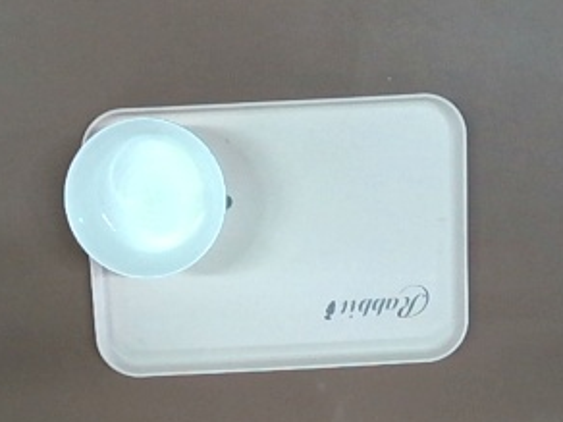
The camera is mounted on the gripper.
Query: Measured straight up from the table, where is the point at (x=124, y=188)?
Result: It's 1.8cm up.
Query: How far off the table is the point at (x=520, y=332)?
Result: Its height is 0.0cm.
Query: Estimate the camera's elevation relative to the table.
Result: It's 60.3cm up.
